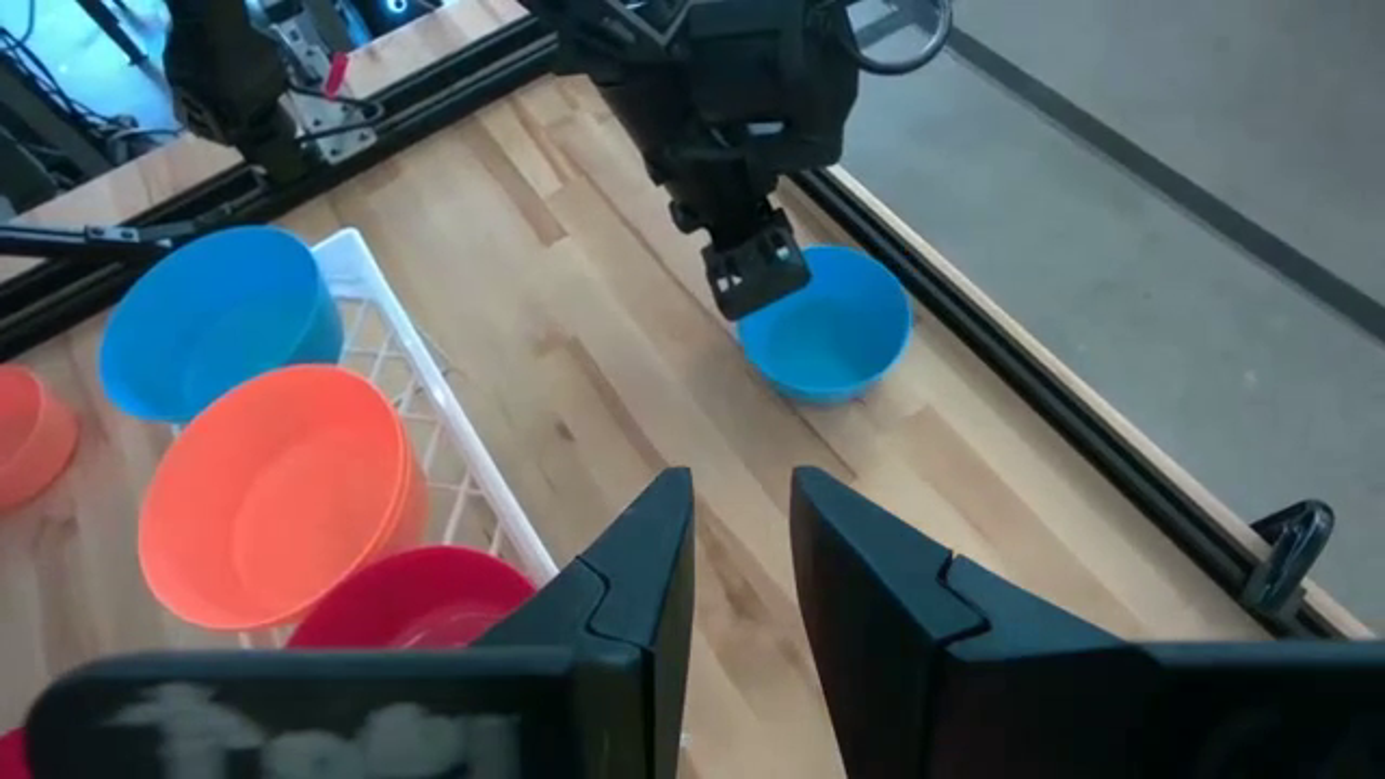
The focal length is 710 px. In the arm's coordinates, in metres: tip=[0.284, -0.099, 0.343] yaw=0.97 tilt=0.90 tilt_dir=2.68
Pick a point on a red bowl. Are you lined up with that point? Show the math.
Red bowl: at (420, 602)
Where the gripper would land if it went straight down: (810, 716)
Offset right in the picture: about -0.156 m
Offset up in the picture: about 0.031 m
Picture right, in the arm's axes = (cos(yaw), sin(yaw)) = (cos(0.97), sin(0.97)) = (0.565, 0.825)
Picture up, in the arm's axes = (-sin(yaw), cos(yaw)) = (-0.825, 0.565)
Move = offset right * picture right + offset up * picture up = -0.156 * (0.565, 0.825) + 0.031 * (-0.825, 0.565) = (-0.114, -0.111) m
Target = tip + move = (0.284, -0.099) + (-0.114, -0.111) = (0.170, -0.210) m
Distance to move = sqrt((-0.114)^2 + (-0.111)^2) = 0.159 m
Lined up (within 0.02 m)? 0.159 >= 0.02, so no
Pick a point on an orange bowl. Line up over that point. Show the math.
Orange bowl: at (286, 498)
Where the gripper would land if it went straight down: (810, 716)
Offset right in the picture: about -0.244 m
Offset up in the picture: about 0.086 m
Picture right, in the arm's axes = (cos(yaw), sin(yaw)) = (cos(0.97), sin(0.97)) = (0.565, 0.825)
Picture up, in the arm's axes = (-sin(yaw), cos(yaw)) = (-0.825, 0.565)
Move = offset right * picture right + offset up * picture up = -0.244 * (0.565, 0.825) + 0.086 * (-0.825, 0.565) = (-0.209, -0.153) m
Target = tip + move = (0.284, -0.099) + (-0.209, -0.153) = (0.075, -0.252) m
Distance to move = sqrt((-0.209)^2 + (-0.153)^2) = 0.259 m
Already lined up (within 0.02 m)? 0.259 >= 0.02, so no
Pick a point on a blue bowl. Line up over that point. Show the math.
Blue bowl: at (223, 317)
Where the gripper would land if it went straight down: (810, 716)
Offset right in the picture: about -0.313 m
Offset up in the picture: about 0.199 m
Picture right, in the arm's axes = (cos(yaw), sin(yaw)) = (cos(0.97), sin(0.97)) = (0.565, 0.825)
Picture up, in the arm's axes = (-sin(yaw), cos(yaw)) = (-0.825, 0.565)
Move = offset right * picture right + offset up * picture up = -0.313 * (0.565, 0.825) + 0.199 * (-0.825, 0.565) = (-0.341, -0.146) m
Target = tip + move = (0.284, -0.099) + (-0.341, -0.146) = (-0.057, -0.245) m
Distance to move = sqrt((-0.341)^2 + (-0.146)^2) = 0.371 m
Already lined up (within 0.02 m)? 0.371 >= 0.02, so no
